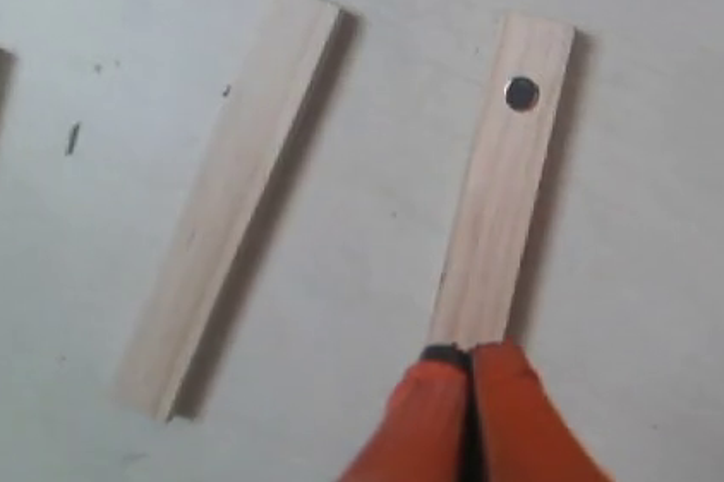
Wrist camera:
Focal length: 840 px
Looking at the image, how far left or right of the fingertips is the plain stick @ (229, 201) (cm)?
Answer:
left: 5.6
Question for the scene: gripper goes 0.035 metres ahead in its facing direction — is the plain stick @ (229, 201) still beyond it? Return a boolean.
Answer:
True
